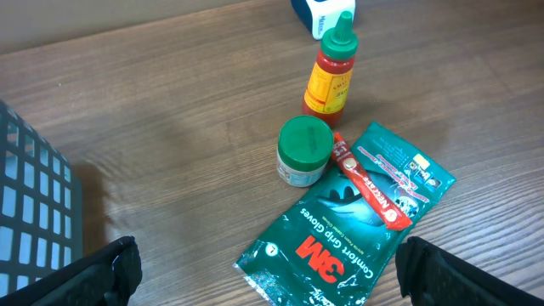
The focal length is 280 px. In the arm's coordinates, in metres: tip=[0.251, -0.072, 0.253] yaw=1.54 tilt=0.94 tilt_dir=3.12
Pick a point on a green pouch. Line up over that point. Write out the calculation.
Green pouch: at (314, 262)
Going straight down, the gripper lands at: (273, 283)
Error right in the image ≈ 0.049 m
Error up in the image ≈ 0.024 m
Image right, in the arm's axes = (cos(yaw), sin(yaw)) = (cos(1.54), sin(1.54)) = (0.031, 1.000)
Image up, in the arm's axes = (-sin(yaw), cos(yaw)) = (-1.000, 0.031)
Move = error right * image right + error up * image up = 0.049 * (0.031, 1.000) + 0.024 * (-1.000, 0.031) = (-0.022, 0.050) m
Goal = tip + move = (0.251, -0.072) + (-0.022, 0.050) = (0.229, -0.022) m
Length of the move = sqrt((-0.022)^2 + 0.050^2) = 0.055 m
Already lined up (within 0.02 m)? 0.055 >= 0.02, so no
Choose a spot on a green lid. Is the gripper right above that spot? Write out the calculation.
Green lid: at (304, 143)
Going straight down, the gripper lands at: (273, 283)
Error right in the image ≈ 0.036 m
Error up in the image ≈ 0.147 m
Image right, in the arm's axes = (cos(yaw), sin(yaw)) = (cos(1.54), sin(1.54)) = (0.031, 1.000)
Image up, in the arm's axes = (-sin(yaw), cos(yaw)) = (-1.000, 0.031)
Move = error right * image right + error up * image up = 0.036 * (0.031, 1.000) + 0.147 * (-1.000, 0.031) = (-0.146, 0.041) m
Goal = tip + move = (0.251, -0.072) + (-0.146, 0.041) = (0.105, -0.031) m
Length of the move = sqrt((-0.146)^2 + 0.041^2) = 0.152 m
Lined up (within 0.02 m)? 0.152 >= 0.02, so no
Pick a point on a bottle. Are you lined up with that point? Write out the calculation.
Bottle: at (324, 102)
Going straight down, the gripper lands at: (273, 283)
Error right in the image ≈ 0.066 m
Error up in the image ≈ 0.217 m
Image right, in the arm's axes = (cos(yaw), sin(yaw)) = (cos(1.54), sin(1.54)) = (0.031, 1.000)
Image up, in the arm's axes = (-sin(yaw), cos(yaw)) = (-1.000, 0.031)
Move = error right * image right + error up * image up = 0.066 * (0.031, 1.000) + 0.217 * (-1.000, 0.031) = (-0.215, 0.073) m
Goal = tip + move = (0.251, -0.072) + (-0.215, 0.073) = (0.036, 0.001) m
Length of the move = sqrt((-0.215)^2 + 0.073^2) = 0.227 m
Lined up (within 0.02 m)? 0.227 >= 0.02, so no
